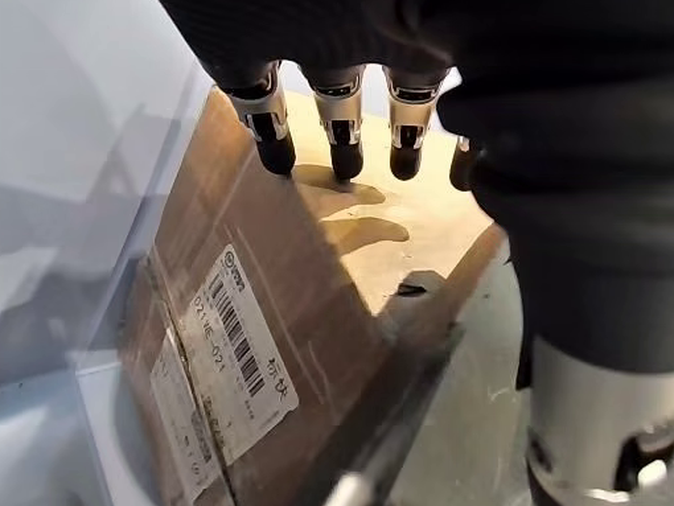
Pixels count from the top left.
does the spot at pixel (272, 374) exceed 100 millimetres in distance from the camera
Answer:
yes
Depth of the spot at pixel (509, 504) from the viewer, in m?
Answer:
Close to 0.116 metres.
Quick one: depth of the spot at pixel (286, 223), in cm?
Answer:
That's 15.4 centimetres.
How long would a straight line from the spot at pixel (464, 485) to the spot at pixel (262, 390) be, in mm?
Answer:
~80 millimetres
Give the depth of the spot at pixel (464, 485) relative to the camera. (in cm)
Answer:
Looks like 11.5 centimetres.
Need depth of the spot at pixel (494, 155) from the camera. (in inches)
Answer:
2.3 inches or so.
